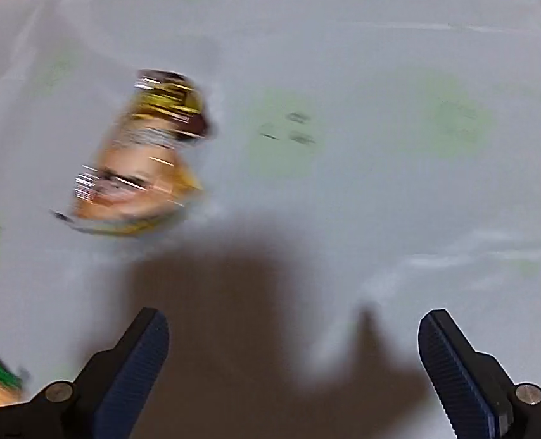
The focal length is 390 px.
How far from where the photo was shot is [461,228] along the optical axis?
0.559ft

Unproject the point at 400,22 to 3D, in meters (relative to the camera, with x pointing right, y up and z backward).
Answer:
(0.090, 0.138, -0.236)

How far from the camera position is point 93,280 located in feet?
0.63

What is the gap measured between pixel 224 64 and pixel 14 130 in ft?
0.60

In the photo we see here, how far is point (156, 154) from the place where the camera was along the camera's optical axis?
18.0 centimetres

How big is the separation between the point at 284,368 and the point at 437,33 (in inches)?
9.05

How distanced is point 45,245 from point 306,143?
16.6 cm

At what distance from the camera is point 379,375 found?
0.495 feet

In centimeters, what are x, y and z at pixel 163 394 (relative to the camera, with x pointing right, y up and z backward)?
(-5.0, -8.1, -16.2)

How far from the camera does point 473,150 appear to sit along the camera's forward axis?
0.19 m

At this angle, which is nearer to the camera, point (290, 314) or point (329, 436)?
point (329, 436)

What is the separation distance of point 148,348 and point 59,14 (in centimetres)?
39.5

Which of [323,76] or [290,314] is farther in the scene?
[323,76]

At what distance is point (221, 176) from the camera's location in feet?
0.68

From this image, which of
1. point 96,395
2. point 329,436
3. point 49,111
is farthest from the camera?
point 49,111

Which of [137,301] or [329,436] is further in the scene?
[137,301]

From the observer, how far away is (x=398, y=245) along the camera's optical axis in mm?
173

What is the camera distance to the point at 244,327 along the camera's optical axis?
170 mm

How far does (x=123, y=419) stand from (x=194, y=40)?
25.6 centimetres

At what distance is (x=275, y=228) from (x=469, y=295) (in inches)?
3.83

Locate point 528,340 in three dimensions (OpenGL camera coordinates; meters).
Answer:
(0.115, -0.056, -0.141)

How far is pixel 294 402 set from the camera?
0.500 feet

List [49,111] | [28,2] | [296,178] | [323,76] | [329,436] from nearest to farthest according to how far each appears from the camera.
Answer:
[329,436] → [296,178] → [323,76] → [49,111] → [28,2]
